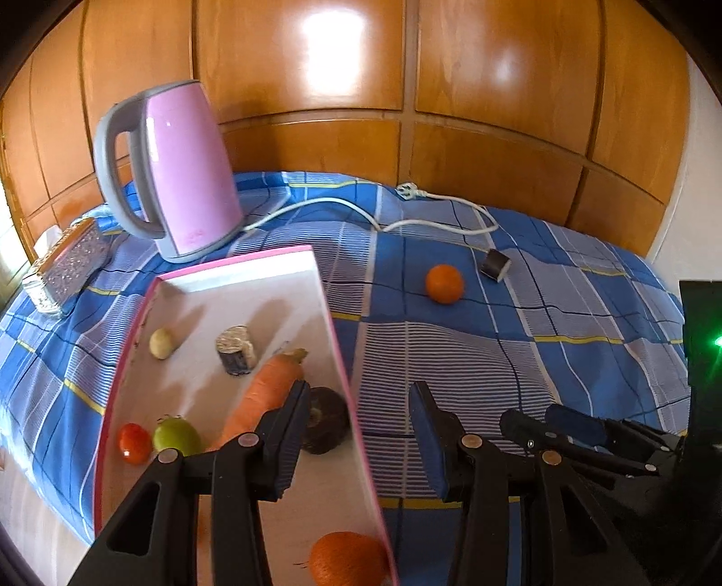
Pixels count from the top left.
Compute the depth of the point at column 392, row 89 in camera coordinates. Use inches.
13.5 in
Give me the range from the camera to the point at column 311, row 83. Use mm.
338 mm
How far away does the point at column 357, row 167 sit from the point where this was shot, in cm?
44.8 cm
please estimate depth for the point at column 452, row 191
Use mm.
463 mm
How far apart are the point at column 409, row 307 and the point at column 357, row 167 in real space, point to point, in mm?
317 mm
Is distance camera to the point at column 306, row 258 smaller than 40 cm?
Yep
